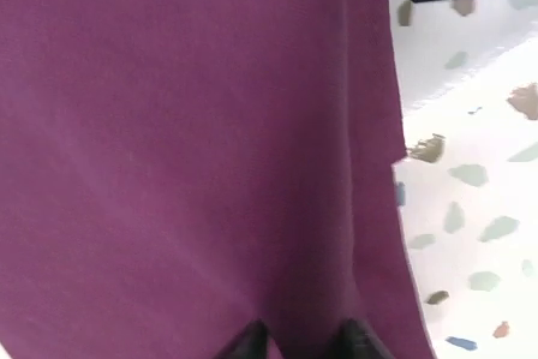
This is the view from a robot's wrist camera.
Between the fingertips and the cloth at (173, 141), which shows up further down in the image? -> the fingertips
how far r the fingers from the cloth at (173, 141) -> around 7.1 centimetres
